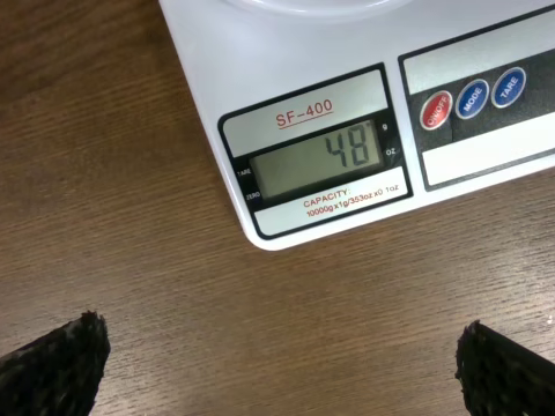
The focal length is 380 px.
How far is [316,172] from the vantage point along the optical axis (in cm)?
15.5

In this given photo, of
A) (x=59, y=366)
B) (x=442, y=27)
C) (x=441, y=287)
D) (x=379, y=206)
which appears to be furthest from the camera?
(x=441, y=287)

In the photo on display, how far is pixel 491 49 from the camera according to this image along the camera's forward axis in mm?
139

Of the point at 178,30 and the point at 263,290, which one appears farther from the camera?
the point at 263,290

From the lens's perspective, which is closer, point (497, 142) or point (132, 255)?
point (497, 142)

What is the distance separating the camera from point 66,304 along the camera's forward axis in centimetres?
19.4

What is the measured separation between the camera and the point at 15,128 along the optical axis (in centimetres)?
17.8

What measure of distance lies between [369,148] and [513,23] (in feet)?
0.23

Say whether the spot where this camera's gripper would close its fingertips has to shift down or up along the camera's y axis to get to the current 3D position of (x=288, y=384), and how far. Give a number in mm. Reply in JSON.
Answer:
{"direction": "down", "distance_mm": 59}

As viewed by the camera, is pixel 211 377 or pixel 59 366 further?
pixel 211 377

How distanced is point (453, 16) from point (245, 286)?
0.14 m

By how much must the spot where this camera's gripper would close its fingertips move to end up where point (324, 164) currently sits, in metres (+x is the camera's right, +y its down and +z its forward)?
(0.017, -0.052, 0.059)

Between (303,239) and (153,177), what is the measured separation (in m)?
0.08

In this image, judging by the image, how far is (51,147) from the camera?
0.586 ft

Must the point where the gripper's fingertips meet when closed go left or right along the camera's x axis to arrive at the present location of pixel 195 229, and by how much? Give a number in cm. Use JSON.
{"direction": "left", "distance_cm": 4.1}

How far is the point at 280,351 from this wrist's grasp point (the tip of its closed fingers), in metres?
0.11

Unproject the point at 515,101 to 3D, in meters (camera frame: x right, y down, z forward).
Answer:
(0.094, -0.042, 0.145)

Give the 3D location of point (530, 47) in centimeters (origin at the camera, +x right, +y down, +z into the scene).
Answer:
(9.6, -6.1, 13.9)

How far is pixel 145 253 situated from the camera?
18.6cm

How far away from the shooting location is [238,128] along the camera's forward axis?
0.15 metres

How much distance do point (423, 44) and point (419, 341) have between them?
0.14m

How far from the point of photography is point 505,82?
14.3 cm

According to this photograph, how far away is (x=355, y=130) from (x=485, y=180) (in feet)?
0.20

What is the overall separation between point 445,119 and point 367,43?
44mm

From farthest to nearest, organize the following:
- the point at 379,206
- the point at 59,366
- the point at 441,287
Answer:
the point at 441,287, the point at 379,206, the point at 59,366

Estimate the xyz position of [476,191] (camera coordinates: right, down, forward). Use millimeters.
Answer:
(93, -8, 171)

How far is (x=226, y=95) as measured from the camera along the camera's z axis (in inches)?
5.77
